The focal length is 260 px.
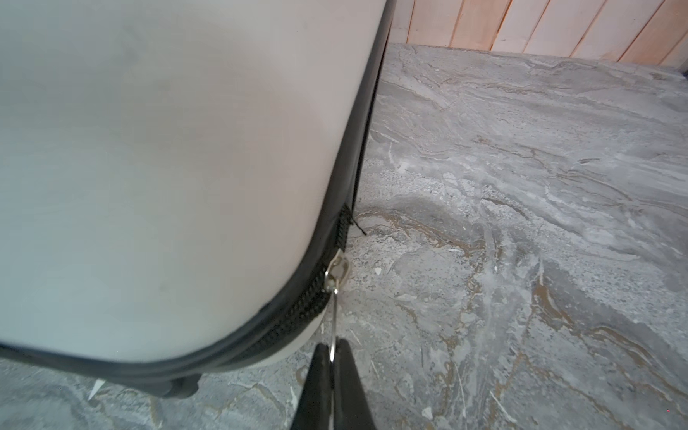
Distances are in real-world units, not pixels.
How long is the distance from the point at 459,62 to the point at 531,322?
0.343 meters

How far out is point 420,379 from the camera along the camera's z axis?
0.560 ft

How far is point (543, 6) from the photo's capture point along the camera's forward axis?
0.396 metres

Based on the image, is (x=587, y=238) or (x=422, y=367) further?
(x=587, y=238)

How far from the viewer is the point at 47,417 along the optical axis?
0.147 meters

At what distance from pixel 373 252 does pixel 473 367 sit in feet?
0.314

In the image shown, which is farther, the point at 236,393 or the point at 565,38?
the point at 565,38

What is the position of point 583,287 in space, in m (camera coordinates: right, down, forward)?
(0.178, 0.050, 0.210)

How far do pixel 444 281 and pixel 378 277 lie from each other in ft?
0.166

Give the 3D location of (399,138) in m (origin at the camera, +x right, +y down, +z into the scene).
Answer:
(0.060, -0.081, 0.295)

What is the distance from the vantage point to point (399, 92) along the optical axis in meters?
0.344

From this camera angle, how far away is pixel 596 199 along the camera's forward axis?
0.257 meters

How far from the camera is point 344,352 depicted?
8.4cm

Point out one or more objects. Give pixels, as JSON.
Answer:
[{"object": "slider", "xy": [337, 273]}]

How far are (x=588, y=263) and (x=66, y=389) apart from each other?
1.248 feet

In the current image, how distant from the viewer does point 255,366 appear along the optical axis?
0.167 meters

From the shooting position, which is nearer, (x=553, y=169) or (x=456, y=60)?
(x=553, y=169)

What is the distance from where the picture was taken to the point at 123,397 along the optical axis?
0.507ft
